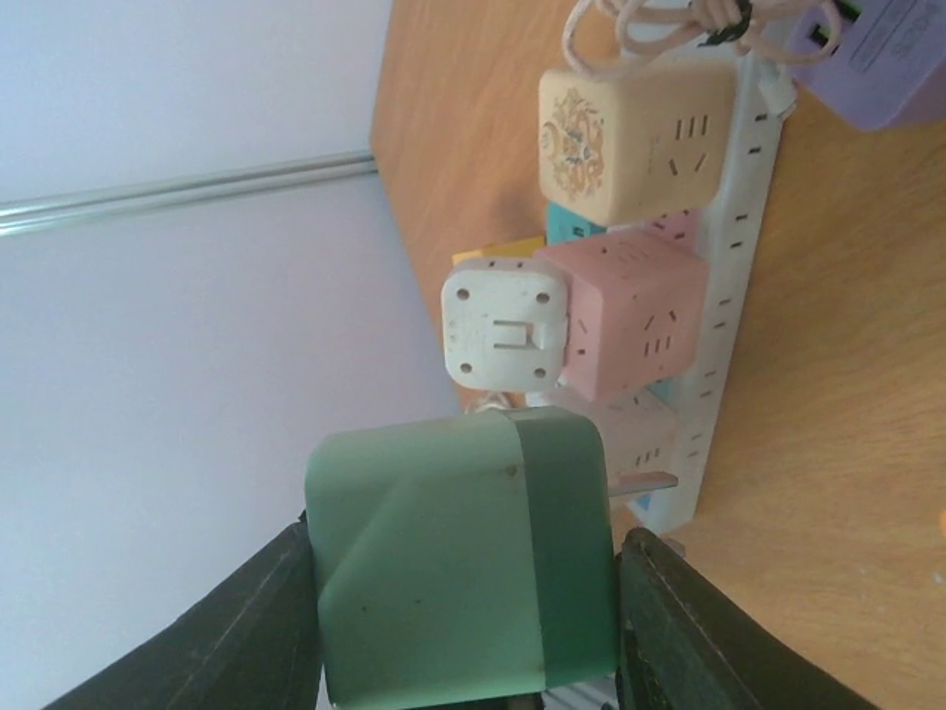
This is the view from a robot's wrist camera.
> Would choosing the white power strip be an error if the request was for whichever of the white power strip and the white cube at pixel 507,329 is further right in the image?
no
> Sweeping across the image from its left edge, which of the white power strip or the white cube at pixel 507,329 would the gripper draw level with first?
the white cube
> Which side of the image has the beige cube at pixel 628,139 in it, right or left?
right
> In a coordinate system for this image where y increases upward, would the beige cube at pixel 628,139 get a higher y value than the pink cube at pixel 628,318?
yes
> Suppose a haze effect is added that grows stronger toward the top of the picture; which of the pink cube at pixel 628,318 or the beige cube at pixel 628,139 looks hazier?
the beige cube
